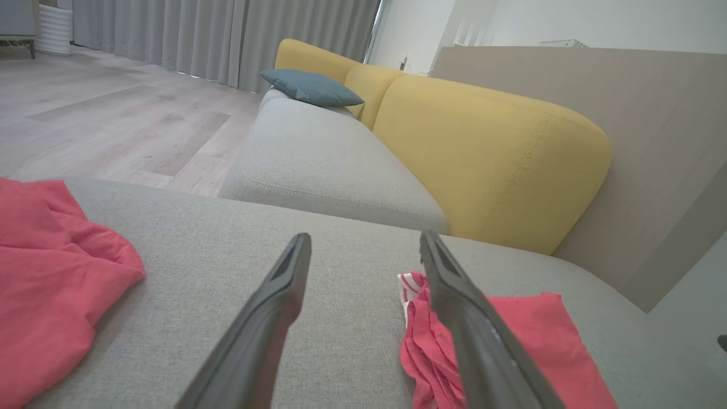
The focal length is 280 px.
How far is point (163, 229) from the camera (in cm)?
30.1
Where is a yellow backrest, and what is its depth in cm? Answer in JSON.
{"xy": [506, 155], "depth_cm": 65.5}
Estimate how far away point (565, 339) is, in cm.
27.2
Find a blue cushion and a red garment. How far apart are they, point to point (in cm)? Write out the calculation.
Blue cushion: pixel (309, 87), depth ≈ 154.2 cm
Red garment: pixel (71, 266), depth ≈ 17.9 cm
Difference in the image plane ≈ 76.7 cm
Depth difference = 154.2 - 17.9 = 136.3 cm
Straight-line distance = √(difference in the image plane² + depth difference²) = √(76.7² + 136.3²) = 156.4 cm
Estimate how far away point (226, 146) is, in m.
1.559
